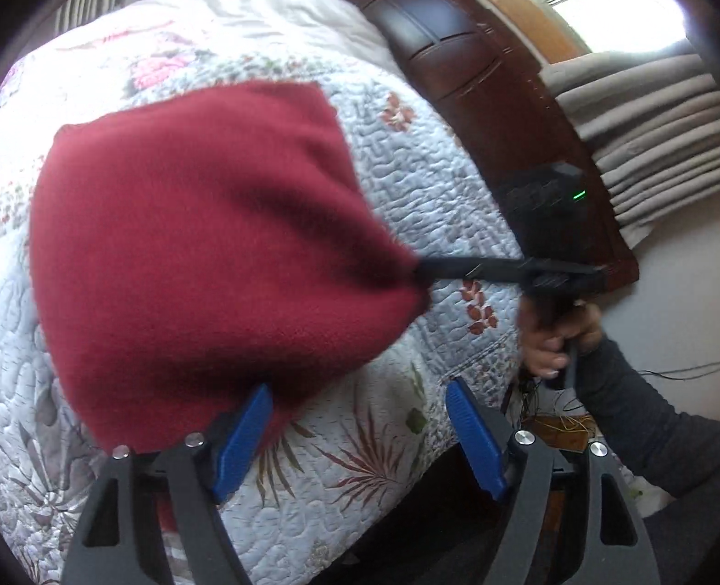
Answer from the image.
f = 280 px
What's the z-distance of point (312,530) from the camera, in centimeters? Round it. 16
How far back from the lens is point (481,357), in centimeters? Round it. 42
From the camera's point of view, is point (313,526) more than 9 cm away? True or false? True
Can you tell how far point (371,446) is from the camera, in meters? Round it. 0.22
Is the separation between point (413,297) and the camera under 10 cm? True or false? False
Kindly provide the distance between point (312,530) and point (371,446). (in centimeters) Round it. 9
